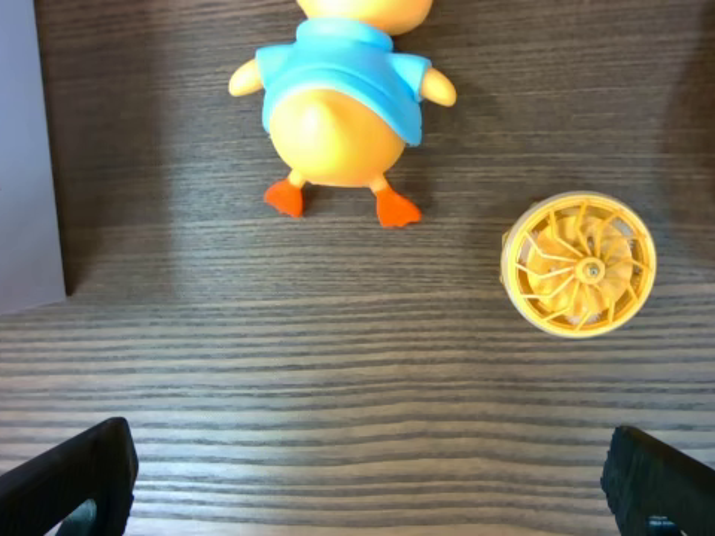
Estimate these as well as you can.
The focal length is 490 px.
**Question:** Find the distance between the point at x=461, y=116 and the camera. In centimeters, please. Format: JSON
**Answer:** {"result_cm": 19}

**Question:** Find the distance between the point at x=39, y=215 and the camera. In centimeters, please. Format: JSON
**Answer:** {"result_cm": 21}

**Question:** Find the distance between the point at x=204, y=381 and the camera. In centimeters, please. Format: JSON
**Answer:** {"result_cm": 22}

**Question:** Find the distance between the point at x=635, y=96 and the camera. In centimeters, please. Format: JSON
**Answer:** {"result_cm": 17}

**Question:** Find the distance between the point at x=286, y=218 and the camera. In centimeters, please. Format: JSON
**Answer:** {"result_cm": 20}

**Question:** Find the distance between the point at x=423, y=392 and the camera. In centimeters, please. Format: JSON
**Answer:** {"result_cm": 20}

